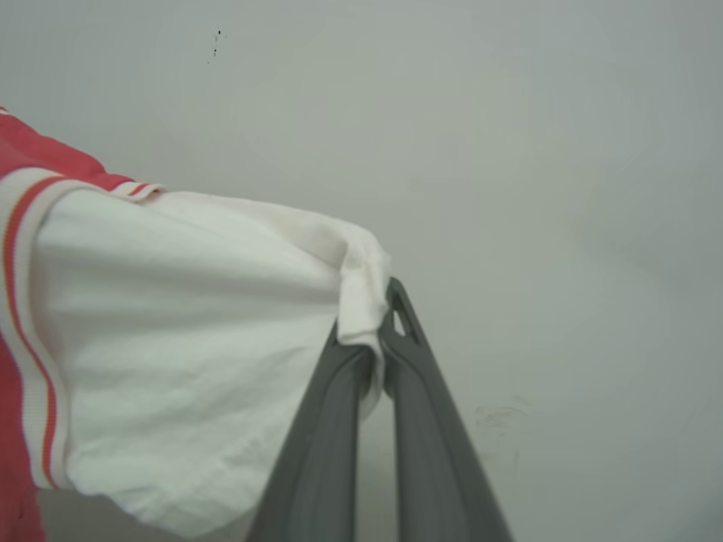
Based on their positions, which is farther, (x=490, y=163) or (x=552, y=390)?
(x=552, y=390)

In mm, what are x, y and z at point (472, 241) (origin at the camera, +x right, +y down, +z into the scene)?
(167, -45, 545)

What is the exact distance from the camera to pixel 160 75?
531mm

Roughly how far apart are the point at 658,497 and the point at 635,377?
11.03 inches

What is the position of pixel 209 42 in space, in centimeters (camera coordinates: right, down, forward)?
(-21.4, -32.2, 51.0)

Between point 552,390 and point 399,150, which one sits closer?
point 399,150

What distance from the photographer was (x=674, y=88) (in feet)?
1.292

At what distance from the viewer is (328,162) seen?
53.8 cm

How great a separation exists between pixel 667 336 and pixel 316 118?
635 mm

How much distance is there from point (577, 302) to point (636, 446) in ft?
1.019

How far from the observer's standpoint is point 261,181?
0.560 metres

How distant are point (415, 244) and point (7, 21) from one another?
712mm

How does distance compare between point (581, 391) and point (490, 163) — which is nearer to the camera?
point (490, 163)

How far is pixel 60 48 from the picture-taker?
0.537m

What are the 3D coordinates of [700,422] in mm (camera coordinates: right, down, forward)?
(579, 261, 586)

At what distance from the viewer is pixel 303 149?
0.537m

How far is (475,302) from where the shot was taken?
1.885 ft

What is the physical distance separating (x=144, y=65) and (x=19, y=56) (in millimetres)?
215

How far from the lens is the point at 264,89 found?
0.519 metres

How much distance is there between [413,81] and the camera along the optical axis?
0.491 m

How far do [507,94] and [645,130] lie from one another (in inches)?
6.88
